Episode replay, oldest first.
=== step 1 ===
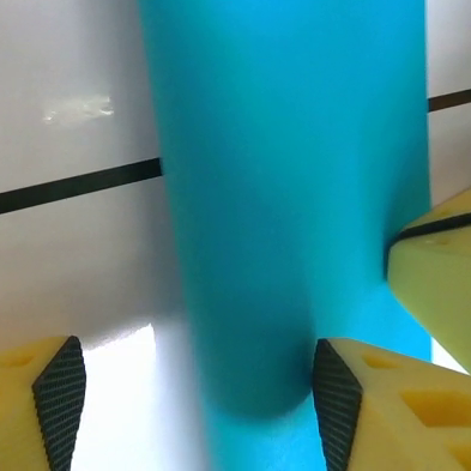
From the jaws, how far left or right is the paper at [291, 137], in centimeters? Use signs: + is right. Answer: 2.0
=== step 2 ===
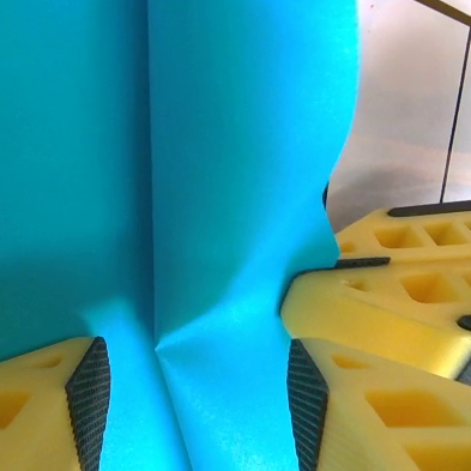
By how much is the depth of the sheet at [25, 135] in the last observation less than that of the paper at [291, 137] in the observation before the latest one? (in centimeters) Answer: 2.8
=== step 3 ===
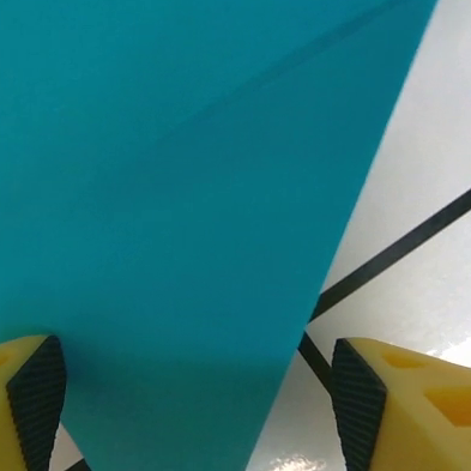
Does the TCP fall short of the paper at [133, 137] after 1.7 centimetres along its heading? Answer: yes
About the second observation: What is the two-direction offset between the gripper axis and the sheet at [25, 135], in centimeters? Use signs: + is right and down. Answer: [-2.8, -4.5]
